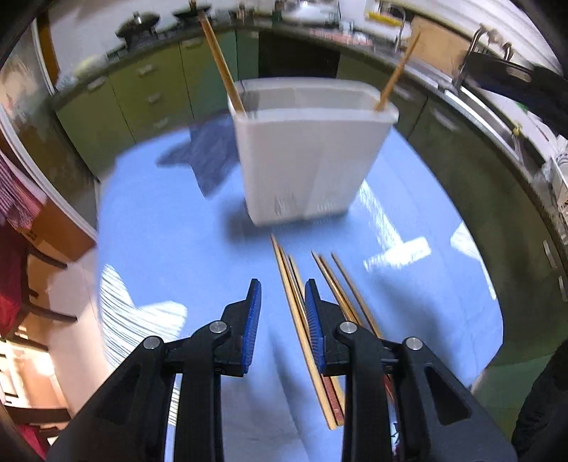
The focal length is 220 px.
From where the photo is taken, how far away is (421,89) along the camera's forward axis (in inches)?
19.58

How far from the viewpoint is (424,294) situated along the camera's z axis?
0.783ft

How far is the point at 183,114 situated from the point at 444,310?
5.688ft

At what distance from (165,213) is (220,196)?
0.278ft

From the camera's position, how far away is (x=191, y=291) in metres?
0.23

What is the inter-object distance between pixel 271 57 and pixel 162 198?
115.7 centimetres

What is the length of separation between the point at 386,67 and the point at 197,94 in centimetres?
126.5

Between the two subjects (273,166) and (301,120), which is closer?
(301,120)

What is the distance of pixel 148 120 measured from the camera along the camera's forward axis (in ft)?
3.78

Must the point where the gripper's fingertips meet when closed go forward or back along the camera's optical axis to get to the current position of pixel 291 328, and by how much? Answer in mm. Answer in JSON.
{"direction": "forward", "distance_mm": 86}

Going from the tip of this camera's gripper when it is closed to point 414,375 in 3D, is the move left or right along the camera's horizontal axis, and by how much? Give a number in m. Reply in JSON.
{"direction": "right", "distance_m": 0.042}

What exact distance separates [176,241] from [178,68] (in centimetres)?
139.2

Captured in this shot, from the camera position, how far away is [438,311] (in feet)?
0.74

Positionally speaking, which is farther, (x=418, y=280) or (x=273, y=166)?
(x=418, y=280)

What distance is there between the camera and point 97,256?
241 millimetres

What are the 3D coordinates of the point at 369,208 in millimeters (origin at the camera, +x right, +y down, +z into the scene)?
(127, -35, 299)

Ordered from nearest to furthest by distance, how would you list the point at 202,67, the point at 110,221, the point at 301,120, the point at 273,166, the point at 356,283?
the point at 301,120 → the point at 273,166 → the point at 356,283 → the point at 110,221 → the point at 202,67

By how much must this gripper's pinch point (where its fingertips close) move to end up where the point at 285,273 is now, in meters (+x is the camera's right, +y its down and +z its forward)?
(0.004, 0.012, 0.115)

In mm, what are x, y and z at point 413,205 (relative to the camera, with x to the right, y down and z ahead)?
(214, -45, 310)

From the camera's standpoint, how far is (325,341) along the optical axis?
74mm

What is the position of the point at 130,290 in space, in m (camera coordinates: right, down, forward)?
(-0.193, 0.073, 0.222)

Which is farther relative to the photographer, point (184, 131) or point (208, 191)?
point (184, 131)

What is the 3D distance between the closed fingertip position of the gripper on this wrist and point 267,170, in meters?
0.11

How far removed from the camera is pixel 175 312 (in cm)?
21.6

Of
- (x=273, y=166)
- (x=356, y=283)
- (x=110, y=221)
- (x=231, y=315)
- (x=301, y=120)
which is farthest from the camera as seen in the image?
(x=110, y=221)

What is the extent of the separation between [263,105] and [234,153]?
0.17 metres

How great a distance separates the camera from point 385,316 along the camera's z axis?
8.88 inches
